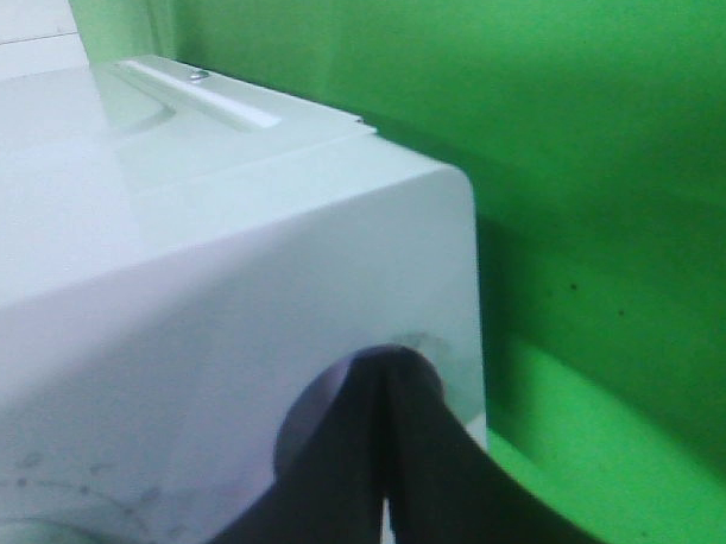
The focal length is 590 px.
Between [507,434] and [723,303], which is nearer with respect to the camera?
[723,303]

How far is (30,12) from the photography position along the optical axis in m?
0.60

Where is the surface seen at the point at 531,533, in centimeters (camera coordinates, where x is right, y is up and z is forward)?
(1.8, -2.9, 6.7)

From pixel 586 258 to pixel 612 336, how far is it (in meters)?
0.01

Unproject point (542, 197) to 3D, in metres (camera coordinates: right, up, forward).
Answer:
(0.034, 0.014, 0.112)

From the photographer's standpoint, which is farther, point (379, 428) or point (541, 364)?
point (541, 364)

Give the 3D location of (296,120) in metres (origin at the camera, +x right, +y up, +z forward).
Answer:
(-0.016, 0.037, 0.144)

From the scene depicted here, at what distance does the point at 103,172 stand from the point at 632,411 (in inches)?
4.33

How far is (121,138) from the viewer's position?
0.465 feet

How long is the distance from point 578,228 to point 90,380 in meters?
0.08

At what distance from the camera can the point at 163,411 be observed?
0.09 m

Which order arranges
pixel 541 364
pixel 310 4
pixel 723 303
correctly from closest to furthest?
pixel 723 303, pixel 541 364, pixel 310 4

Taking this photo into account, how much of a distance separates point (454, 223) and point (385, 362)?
27mm

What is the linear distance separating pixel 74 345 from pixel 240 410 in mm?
27

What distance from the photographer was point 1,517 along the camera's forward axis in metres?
0.08

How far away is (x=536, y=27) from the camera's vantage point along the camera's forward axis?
101mm

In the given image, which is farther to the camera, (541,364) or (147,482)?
(541,364)

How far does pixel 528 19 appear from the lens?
4.01 inches

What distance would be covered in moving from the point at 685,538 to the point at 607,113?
78 millimetres

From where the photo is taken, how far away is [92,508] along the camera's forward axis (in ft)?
0.29

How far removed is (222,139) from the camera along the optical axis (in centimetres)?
13.4

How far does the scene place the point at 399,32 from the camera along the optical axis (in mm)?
136

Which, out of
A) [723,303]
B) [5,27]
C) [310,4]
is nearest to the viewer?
[723,303]
